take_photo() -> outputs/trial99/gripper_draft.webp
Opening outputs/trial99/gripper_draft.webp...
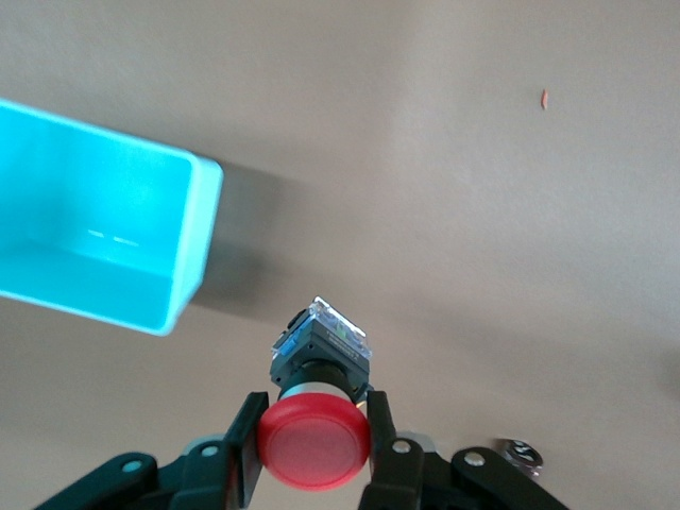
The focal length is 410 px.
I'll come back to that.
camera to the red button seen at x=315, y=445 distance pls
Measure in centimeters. 12.9 cm
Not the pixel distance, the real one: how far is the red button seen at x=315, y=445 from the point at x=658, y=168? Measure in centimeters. 29.8 cm
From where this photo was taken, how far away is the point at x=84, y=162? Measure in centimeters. 28.2 cm
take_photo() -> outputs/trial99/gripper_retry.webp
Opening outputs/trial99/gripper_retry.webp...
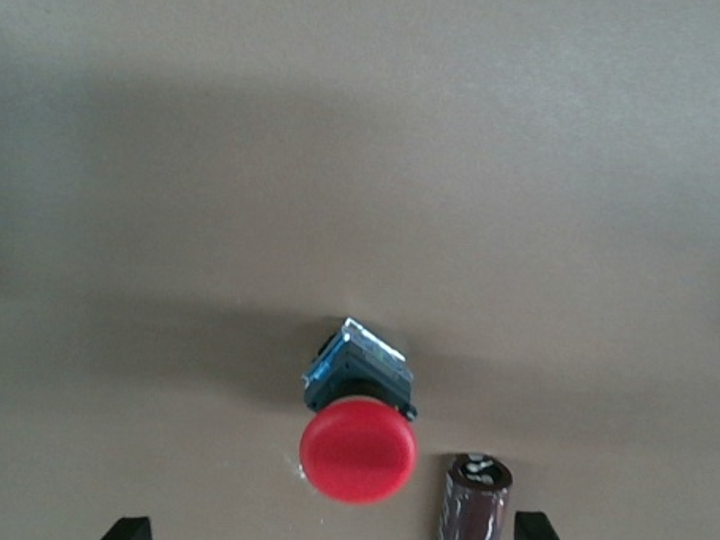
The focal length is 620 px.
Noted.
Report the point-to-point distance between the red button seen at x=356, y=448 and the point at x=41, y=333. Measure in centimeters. 15.4 cm
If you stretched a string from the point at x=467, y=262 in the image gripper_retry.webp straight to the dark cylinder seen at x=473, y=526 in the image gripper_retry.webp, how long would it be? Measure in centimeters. 11.6 cm
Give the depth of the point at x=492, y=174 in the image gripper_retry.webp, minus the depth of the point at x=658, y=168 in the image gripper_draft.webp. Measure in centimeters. -3.7 cm
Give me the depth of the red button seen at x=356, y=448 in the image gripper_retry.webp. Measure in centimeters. 19.3 cm
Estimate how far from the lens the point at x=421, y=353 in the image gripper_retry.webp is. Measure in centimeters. 26.5 cm
